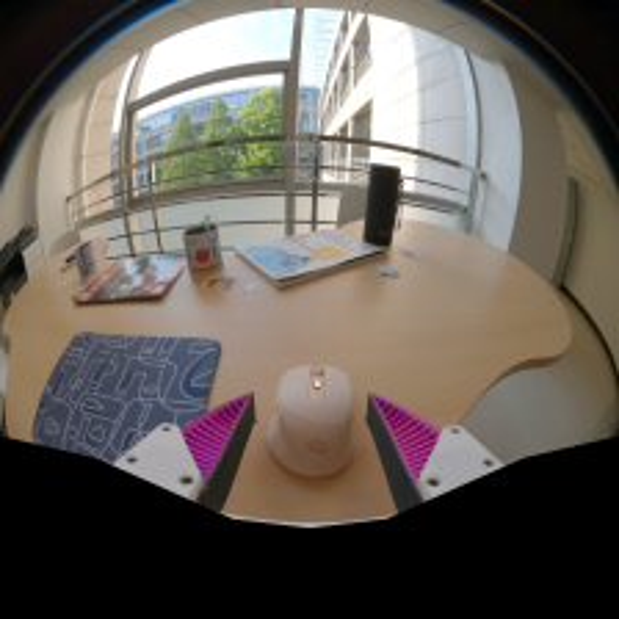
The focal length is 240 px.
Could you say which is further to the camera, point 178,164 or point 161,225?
point 161,225

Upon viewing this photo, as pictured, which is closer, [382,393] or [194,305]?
[382,393]

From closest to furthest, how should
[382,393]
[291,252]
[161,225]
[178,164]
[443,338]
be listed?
[382,393] → [443,338] → [291,252] → [178,164] → [161,225]

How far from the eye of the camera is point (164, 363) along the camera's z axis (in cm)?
24.7

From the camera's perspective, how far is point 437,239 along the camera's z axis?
710mm

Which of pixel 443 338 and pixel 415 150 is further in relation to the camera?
pixel 415 150

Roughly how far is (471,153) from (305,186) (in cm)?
154.1

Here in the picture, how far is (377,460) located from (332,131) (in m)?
1.942

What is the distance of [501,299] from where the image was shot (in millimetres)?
404

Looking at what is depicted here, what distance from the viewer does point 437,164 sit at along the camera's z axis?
152.5cm

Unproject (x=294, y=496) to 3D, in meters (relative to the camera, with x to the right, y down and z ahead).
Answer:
(-0.012, 0.146, 0.145)

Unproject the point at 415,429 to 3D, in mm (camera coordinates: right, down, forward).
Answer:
(54, 61, 103)

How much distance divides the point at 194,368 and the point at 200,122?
195.4cm

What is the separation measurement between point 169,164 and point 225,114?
598mm

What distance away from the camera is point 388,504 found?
135 mm

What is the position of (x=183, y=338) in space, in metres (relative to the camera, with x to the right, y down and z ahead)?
(-0.165, 0.039, 0.285)

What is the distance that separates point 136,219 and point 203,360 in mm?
2276

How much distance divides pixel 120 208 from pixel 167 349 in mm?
2312

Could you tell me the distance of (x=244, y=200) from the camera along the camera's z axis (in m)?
1.655

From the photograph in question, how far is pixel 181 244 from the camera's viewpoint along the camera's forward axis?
1821 millimetres

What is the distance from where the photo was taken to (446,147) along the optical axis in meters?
1.714

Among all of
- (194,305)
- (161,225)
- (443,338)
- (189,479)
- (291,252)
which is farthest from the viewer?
(161,225)

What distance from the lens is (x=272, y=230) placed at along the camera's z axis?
1.793m
